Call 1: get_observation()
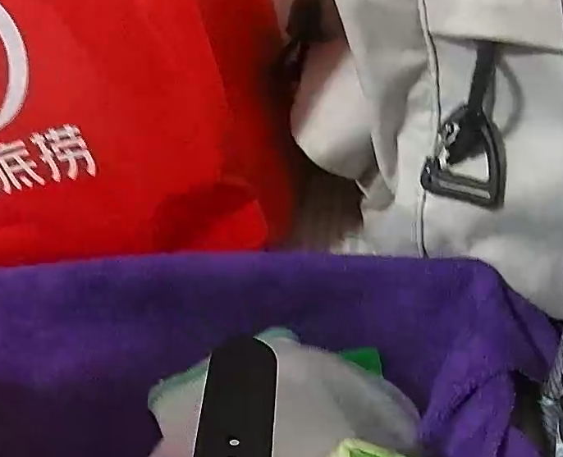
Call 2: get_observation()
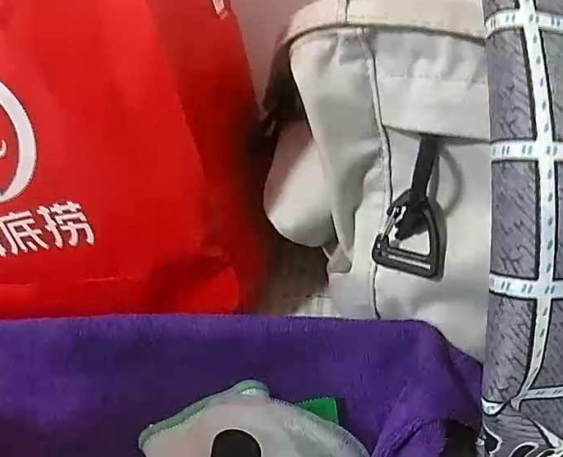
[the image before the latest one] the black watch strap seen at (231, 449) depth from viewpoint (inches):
4.7
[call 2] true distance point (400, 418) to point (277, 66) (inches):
7.1
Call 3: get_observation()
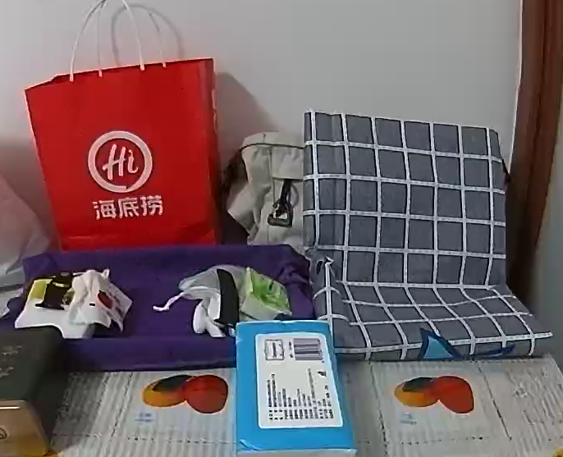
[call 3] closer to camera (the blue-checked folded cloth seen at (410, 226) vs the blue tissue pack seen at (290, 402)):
blue tissue pack
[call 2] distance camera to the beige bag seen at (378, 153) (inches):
8.9
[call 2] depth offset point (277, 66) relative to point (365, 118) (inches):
1.5
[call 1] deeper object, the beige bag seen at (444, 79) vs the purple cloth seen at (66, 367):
purple cloth
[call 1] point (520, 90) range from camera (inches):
6.6
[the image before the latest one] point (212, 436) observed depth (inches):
8.0
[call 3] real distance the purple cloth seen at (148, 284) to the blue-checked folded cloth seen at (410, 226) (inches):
13.4
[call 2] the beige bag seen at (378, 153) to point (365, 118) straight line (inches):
0.7
